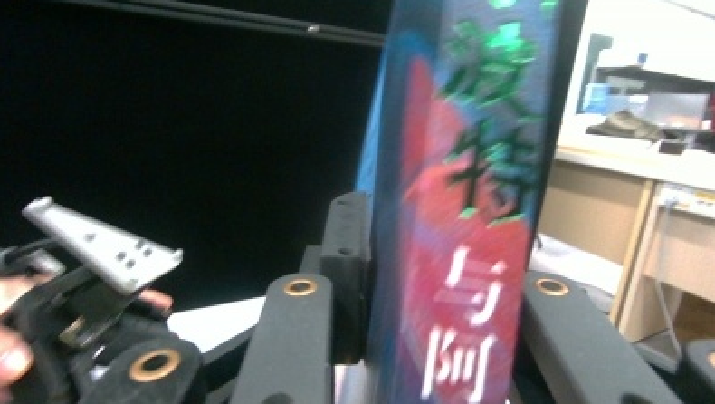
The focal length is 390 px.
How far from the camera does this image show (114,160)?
97.4cm

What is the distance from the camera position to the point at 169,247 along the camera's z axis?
42.70 inches

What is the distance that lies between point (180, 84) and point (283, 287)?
1077 mm

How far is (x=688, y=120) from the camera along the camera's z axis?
12.720 feet

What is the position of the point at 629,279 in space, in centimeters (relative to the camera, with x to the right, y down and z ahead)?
(101.9, 29.2, 144.9)

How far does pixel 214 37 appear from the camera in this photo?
101.6 centimetres

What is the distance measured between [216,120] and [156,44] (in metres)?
0.224

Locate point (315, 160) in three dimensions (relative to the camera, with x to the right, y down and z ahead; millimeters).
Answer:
(-130, -131, 1242)

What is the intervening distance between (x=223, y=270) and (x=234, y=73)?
0.567m

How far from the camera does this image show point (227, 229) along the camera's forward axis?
3.784 ft

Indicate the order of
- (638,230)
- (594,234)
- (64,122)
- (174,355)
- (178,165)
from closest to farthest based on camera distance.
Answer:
(174,355) < (64,122) < (178,165) < (638,230) < (594,234)

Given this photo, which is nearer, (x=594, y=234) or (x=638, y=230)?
(x=638, y=230)

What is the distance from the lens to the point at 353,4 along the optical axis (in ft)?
3.877

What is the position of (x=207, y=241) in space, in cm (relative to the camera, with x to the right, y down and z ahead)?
(-42.9, 11.4, 113.4)

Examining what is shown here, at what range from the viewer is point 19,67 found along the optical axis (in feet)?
2.785

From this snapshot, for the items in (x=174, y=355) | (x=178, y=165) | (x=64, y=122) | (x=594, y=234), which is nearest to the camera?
(x=174, y=355)

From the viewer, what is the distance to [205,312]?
42.5 cm

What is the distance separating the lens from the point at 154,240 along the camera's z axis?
41.80 inches

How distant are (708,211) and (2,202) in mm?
1922

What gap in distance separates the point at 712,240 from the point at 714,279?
131mm

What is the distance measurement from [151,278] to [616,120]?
1947mm

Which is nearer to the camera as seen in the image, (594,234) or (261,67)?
(261,67)

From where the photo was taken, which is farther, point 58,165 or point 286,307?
point 58,165
